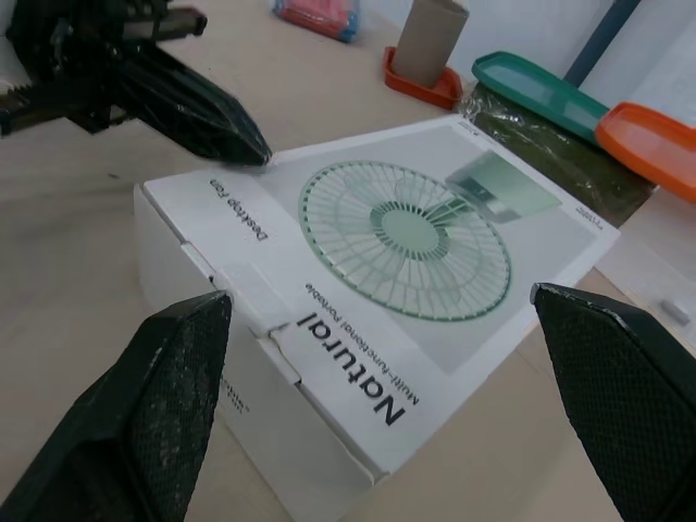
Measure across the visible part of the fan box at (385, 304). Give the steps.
True size ~ 13.8 cm
Edges: (251, 170), (473, 392)
Apparent size = sqrt((473 - 251)**2 + (392 - 170)**2) = 314 px
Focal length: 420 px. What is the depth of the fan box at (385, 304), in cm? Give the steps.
Depth = focal length * true size / apparent size = 420 * 13.8 / 314 = 18.5 cm
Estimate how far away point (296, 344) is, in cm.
14.4
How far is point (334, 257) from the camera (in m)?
0.179
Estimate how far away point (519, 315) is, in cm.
19.2
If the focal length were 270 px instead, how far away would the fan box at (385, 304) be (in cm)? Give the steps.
Depth = focal length * true size / apparent size = 270 * 13.8 / 314 = 11.9 cm
